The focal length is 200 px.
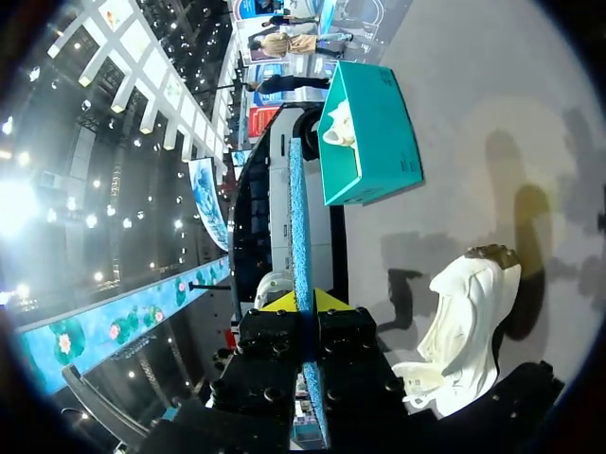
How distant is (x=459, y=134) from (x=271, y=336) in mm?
349

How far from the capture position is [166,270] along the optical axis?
4.990 metres

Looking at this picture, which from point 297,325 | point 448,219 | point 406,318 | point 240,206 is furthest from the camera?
point 240,206

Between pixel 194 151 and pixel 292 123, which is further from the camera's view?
pixel 194 151

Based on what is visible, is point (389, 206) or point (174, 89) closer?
point (389, 206)

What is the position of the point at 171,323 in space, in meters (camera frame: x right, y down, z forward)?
(-4.392, 3.414, 4.733)

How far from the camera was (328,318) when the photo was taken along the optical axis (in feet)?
0.266

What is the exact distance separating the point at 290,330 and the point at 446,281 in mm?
178

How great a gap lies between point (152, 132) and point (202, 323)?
660.2cm

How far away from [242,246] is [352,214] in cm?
213.7

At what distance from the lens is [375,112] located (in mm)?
347

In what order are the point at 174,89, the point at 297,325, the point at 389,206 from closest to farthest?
the point at 297,325, the point at 389,206, the point at 174,89

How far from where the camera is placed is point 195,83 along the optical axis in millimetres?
5563

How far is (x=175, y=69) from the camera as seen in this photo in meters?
4.513

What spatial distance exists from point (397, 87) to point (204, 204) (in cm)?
664.4

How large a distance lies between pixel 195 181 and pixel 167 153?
1.421m

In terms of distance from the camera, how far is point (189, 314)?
18.373 ft

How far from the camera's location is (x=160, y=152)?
4.879 m

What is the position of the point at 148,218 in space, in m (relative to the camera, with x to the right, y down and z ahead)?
(-4.646, 0.007, 4.506)

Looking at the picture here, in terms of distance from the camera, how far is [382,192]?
0.474 metres

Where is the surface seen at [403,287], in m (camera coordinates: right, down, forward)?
(0.241, 0.174, 0.441)

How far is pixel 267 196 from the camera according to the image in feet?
8.718

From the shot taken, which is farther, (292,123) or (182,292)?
(182,292)
